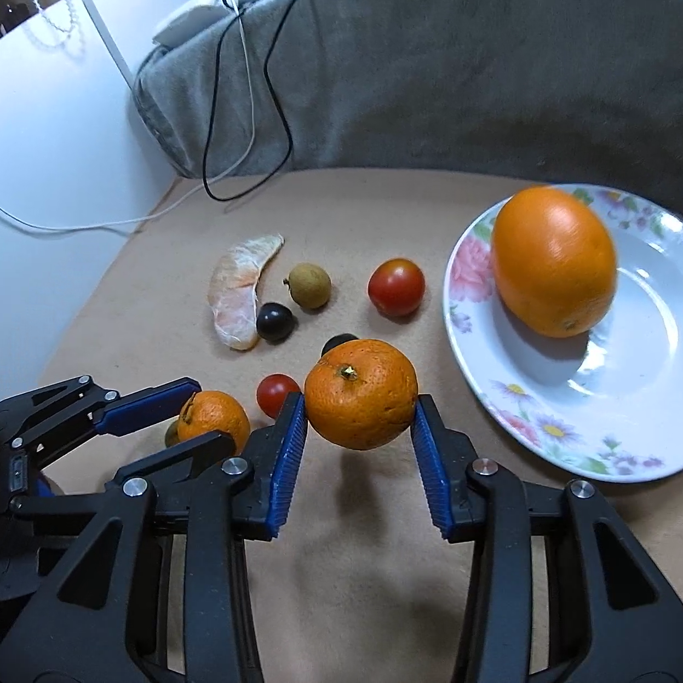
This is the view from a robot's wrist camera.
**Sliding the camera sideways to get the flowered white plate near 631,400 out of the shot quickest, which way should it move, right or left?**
left

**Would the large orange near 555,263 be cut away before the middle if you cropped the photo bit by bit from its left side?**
no

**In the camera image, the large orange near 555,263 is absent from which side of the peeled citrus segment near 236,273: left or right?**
left

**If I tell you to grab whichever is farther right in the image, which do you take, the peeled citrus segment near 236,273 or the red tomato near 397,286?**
the red tomato

